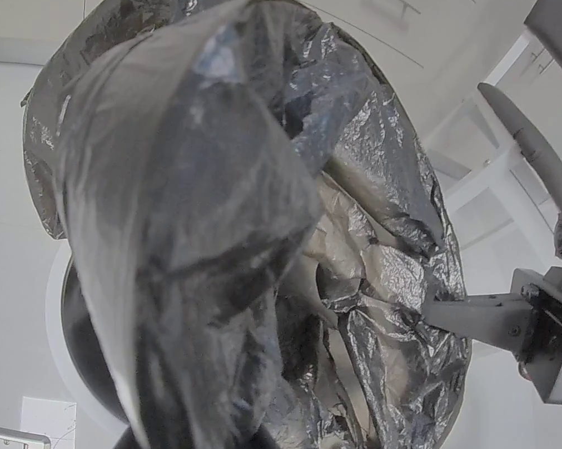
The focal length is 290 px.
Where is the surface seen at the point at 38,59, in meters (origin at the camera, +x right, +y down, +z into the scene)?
(-0.580, -0.430, 0.482)

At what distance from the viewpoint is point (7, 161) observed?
36.5 cm

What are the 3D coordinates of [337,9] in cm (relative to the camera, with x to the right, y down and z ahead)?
(15.0, -45.8, 54.9)

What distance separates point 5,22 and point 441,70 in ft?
3.592

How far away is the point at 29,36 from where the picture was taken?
15.19 inches

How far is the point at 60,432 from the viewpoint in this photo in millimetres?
252

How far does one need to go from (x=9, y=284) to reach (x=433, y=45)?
3.416 feet

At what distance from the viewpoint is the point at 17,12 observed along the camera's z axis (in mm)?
332

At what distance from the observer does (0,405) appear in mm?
219

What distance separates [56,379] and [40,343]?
5.7cm

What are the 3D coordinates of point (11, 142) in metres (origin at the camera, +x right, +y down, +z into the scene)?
(-0.511, -0.164, 0.382)

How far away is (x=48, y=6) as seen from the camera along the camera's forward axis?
1.169 feet

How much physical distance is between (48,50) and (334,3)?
676 mm

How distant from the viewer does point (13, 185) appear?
0.355 meters

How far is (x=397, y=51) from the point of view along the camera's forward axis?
2.194 ft

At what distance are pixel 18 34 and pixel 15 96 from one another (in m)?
0.146

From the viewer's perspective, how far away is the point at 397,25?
23.74 inches
